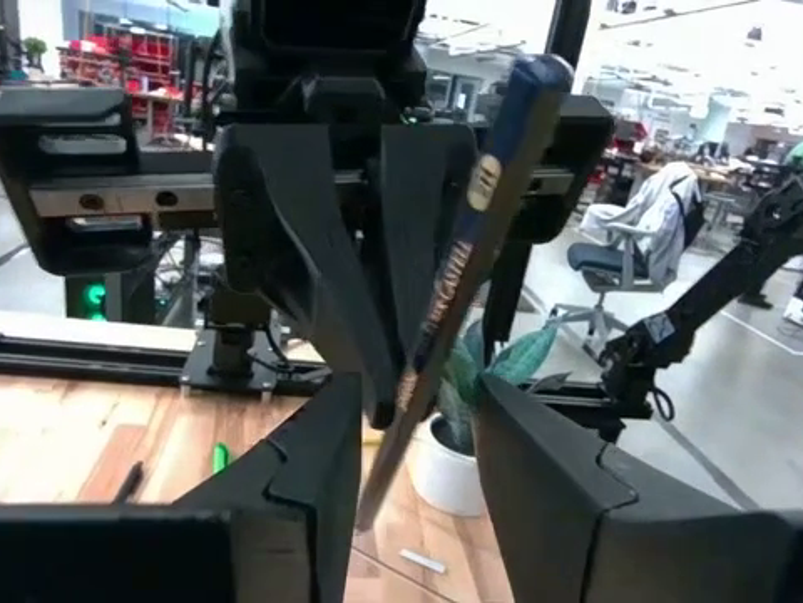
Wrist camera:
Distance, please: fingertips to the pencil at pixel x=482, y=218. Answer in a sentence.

That's about 48mm.

